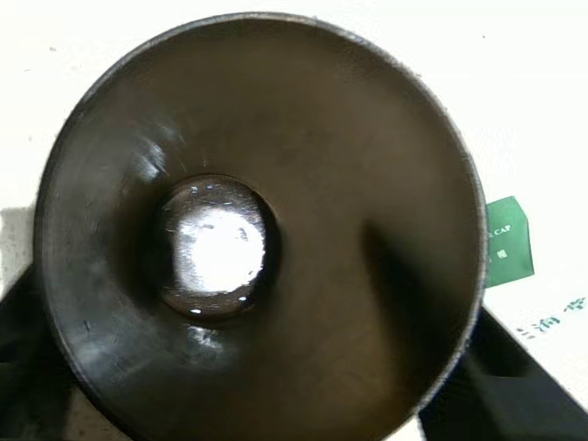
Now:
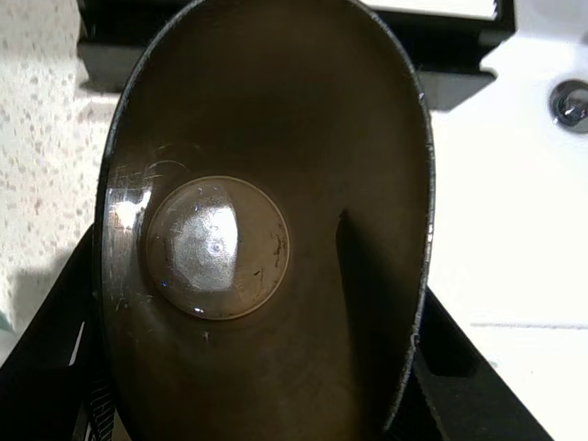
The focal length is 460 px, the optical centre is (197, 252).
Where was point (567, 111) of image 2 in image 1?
out of view
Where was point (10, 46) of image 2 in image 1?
out of view
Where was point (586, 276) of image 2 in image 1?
out of view
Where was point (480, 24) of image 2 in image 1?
out of view
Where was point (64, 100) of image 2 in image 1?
out of view
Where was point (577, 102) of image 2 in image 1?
out of view
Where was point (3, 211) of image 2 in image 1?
out of view
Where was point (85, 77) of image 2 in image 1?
out of view
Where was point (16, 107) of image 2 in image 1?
out of view
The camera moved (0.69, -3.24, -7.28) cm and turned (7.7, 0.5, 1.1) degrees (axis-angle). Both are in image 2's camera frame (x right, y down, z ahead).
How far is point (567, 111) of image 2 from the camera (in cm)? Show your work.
Same point in image 1: out of view, so can't triangulate
Depth ≈ 47.5 cm
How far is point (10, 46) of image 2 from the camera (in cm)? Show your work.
Same point in image 1: out of view, so can't triangulate
Depth ≈ 27.7 cm
